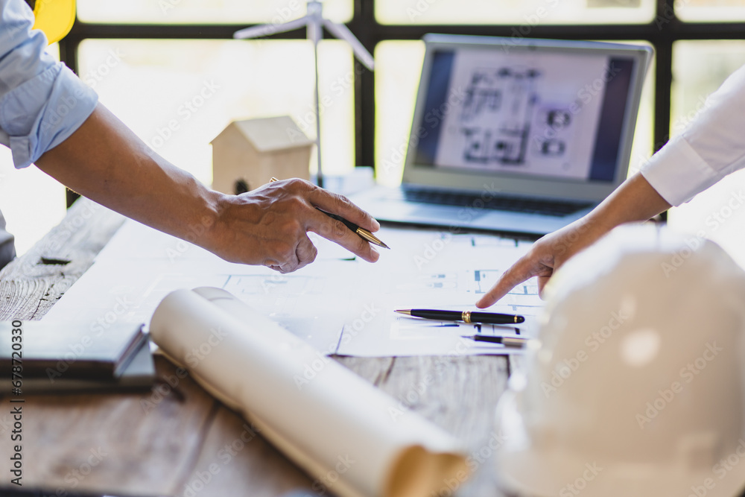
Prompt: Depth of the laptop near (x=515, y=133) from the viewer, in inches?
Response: Around 61.9 inches

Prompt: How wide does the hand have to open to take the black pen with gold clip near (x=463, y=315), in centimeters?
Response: Around 1.0 centimeters

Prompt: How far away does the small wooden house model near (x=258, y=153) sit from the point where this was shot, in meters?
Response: Around 1.481 meters

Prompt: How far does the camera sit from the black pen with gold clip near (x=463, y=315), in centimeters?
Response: Around 108.2 centimeters

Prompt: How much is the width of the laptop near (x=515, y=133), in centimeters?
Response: Around 29.3 centimeters

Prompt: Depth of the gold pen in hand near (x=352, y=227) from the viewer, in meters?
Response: Around 1.194 meters

